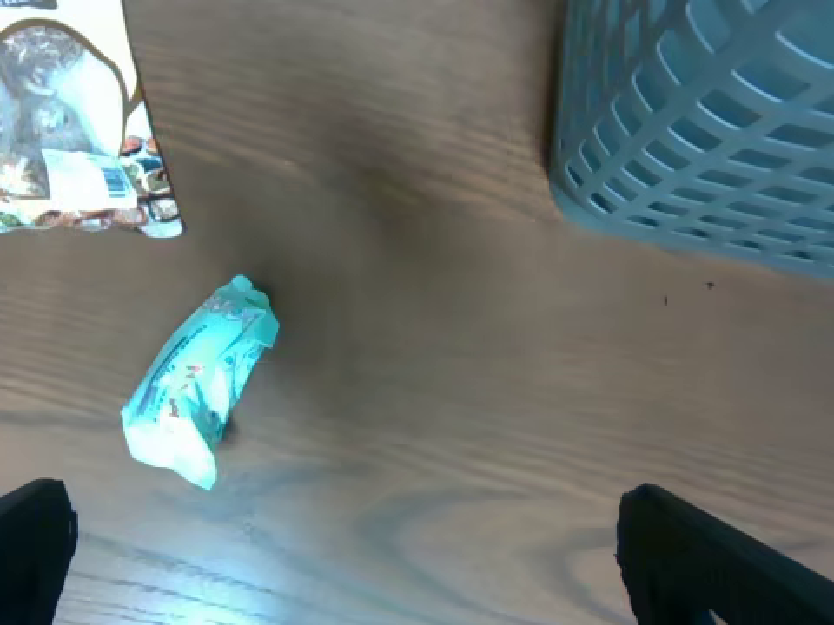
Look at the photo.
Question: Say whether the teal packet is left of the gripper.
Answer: yes

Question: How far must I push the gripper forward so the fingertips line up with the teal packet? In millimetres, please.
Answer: 171 millimetres

